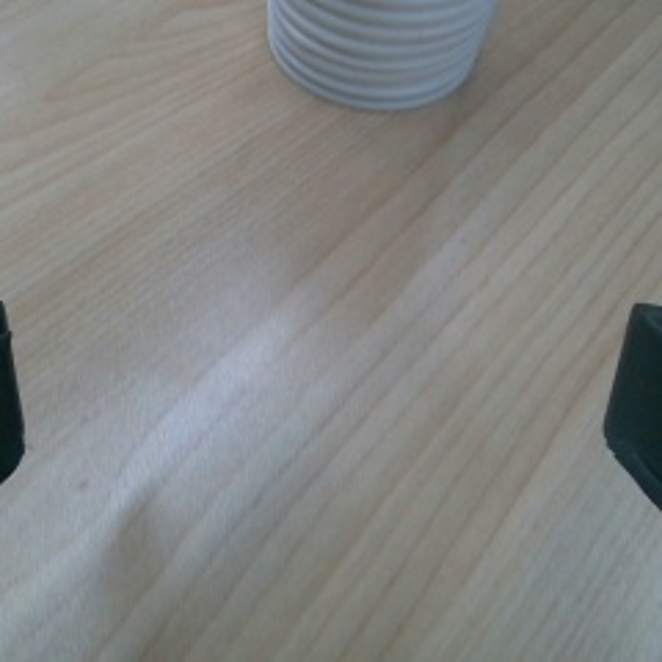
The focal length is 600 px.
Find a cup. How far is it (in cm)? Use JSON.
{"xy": [379, 53], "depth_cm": 17.5}
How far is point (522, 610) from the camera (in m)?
0.127
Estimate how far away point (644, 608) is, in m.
0.128
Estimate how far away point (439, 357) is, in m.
0.153
